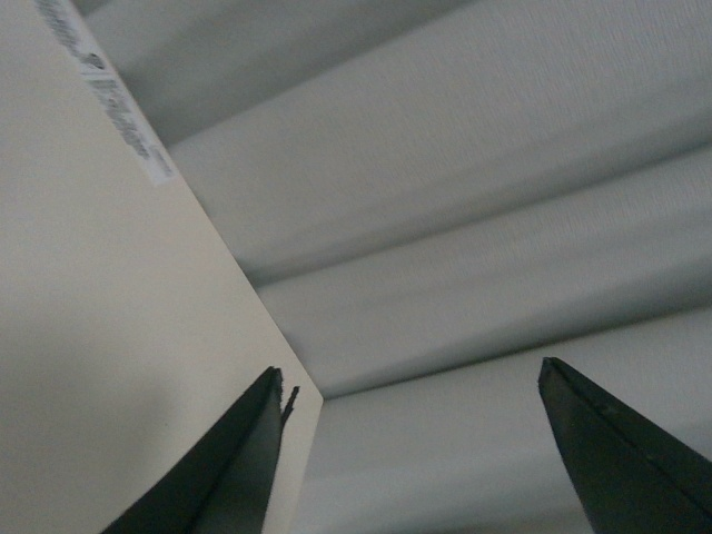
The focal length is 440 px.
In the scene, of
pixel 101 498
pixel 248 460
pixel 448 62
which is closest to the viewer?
pixel 248 460

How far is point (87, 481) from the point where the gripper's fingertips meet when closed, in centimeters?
11.5

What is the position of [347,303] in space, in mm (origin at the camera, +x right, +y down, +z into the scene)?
(-6, 19, 280)

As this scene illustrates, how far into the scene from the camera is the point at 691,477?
0.213ft

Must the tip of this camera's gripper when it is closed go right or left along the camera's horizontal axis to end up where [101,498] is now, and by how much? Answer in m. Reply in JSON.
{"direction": "left", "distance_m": 0.093}

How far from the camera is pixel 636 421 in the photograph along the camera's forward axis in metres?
0.077

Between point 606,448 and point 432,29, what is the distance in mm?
191

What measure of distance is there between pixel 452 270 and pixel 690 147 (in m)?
0.135

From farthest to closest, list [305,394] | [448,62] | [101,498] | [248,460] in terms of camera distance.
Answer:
1. [305,394]
2. [448,62]
3. [101,498]
4. [248,460]

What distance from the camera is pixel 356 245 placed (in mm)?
268

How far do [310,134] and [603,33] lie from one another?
14.2 centimetres

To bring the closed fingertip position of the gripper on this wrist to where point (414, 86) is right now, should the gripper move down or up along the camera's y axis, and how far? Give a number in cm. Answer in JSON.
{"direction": "up", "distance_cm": 11.2}

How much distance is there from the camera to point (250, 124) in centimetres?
23.7

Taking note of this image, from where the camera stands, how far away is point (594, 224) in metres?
0.239

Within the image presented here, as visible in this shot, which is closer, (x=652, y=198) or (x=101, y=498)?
(x=101, y=498)

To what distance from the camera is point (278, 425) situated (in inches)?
3.84

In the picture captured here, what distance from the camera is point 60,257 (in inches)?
6.52

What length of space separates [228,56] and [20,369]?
18.0 centimetres

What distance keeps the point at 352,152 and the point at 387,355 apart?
0.455 feet

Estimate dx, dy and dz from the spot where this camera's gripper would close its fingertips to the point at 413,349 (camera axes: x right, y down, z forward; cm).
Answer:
(3.0, 2.9, 19.4)

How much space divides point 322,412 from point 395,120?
20.8cm

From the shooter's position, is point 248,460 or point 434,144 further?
point 434,144

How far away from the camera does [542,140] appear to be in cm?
22.0

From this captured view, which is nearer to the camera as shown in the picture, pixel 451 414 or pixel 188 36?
pixel 188 36

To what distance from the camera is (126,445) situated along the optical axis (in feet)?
0.529

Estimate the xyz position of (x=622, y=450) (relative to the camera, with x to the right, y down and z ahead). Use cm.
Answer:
(4.4, 3.0, 7.3)

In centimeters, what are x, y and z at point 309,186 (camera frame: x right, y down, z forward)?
(-2.6, -4.8, 24.6)
